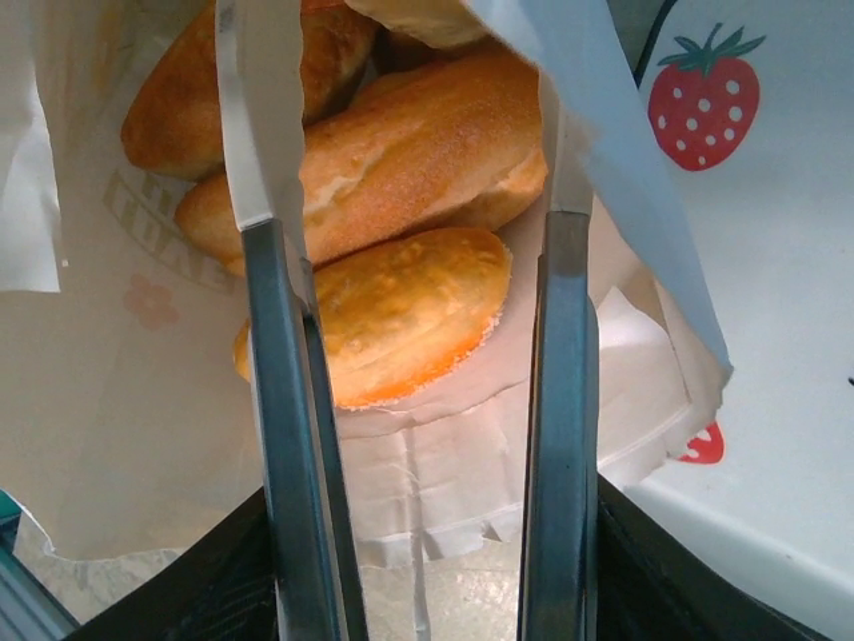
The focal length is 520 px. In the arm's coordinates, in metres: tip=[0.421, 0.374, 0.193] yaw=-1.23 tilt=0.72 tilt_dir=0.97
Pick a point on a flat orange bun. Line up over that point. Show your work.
Flat orange bun: at (380, 314)
Going straight down, the gripper lands at: (606, 410)
Offset right in the picture ≈ -0.056 m
Offset up in the picture ≈ 0.041 m
Picture right, in the arm's axes = (cos(yaw), sin(yaw)) = (cos(-1.23), sin(-1.23)) = (0.334, -0.942)
Picture up, in the arm's axes = (-sin(yaw), cos(yaw)) = (0.942, 0.334)
Move = offset right × picture right + offset up × picture up = -0.056 × (0.334, -0.942) + 0.041 × (0.942, 0.334) = (0.020, 0.066) m
Target = tip + move = (0.421, 0.374) + (0.020, 0.066) = (0.441, 0.440) m
Length of the move = √(0.020² + 0.066²) = 0.069 m
Lined up before the move (within 0.02 m)? 0.069 ≥ 0.02, so no
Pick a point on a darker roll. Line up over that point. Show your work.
Darker roll: at (178, 107)
Going straight down, the gripper lands at: (606, 410)
Offset right in the picture ≈ -0.130 m
Offset up in the picture ≈ 0.121 m
Picture right, in the arm's axes = (cos(yaw), sin(yaw)) = (cos(-1.23), sin(-1.23)) = (0.334, -0.942)
Picture up, in the arm's axes = (-sin(yaw), cos(yaw)) = (0.942, 0.334)
Move = offset right × picture right + offset up × picture up = -0.130 × (0.334, -0.942) + 0.121 × (0.942, 0.334) = (0.071, 0.163) m
Target = tip + move = (0.421, 0.374) + (0.071, 0.163) = (0.492, 0.537) m
Length of the move = √(0.071² + 0.163²) = 0.178 m
Lined up before the move (within 0.02 m)? 0.178 ≥ 0.02, so no
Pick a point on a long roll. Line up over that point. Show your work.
Long roll: at (400, 154)
Going straight down, the gripper lands at: (606, 410)
Offset right in the picture ≈ -0.049 m
Offset up in the picture ≈ 0.098 m
Picture right, in the arm's axes = (cos(yaw), sin(yaw)) = (cos(-1.23), sin(-1.23)) = (0.334, -0.942)
Picture up, in the arm's axes = (-sin(yaw), cos(yaw)) = (0.942, 0.334)
Move = offset right × picture right + offset up × picture up = -0.049 × (0.334, -0.942) + 0.098 × (0.942, 0.334) = (0.076, 0.079) m
Target = tip + move = (0.421, 0.374) + (0.076, 0.079) = (0.497, 0.453) m
Length of the move = √(0.076² + 0.079²) = 0.110 m
Lined up before the move (within 0.02 m)? 0.110 ≥ 0.02, so no
